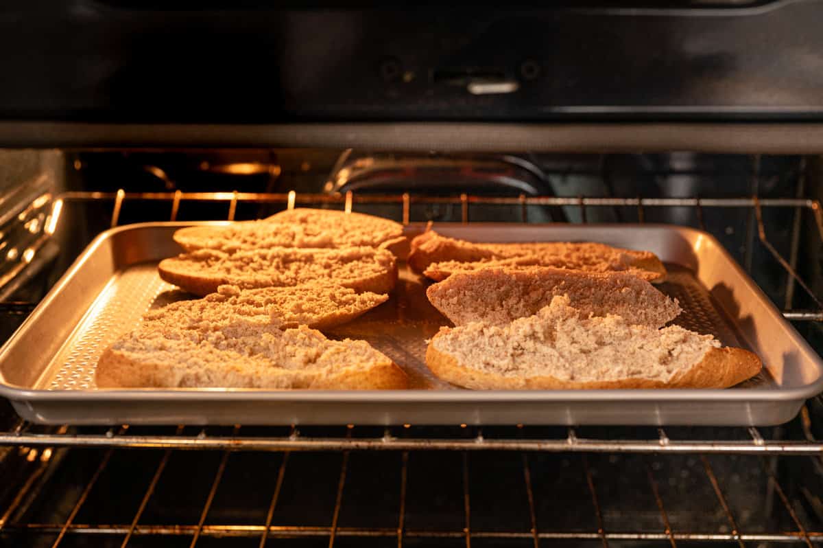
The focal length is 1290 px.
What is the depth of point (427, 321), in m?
0.808
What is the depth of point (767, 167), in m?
1.011
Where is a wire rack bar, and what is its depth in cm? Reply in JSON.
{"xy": [437, 201], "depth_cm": 96.5}
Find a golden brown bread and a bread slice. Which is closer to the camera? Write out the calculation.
Golden brown bread: at (526, 255), depth ≈ 87.1 cm
Bread slice: at (583, 355), depth ≈ 71.6 cm
Comparison: 71.6 < 87.1
Answer: bread slice
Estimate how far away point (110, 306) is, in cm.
83.3
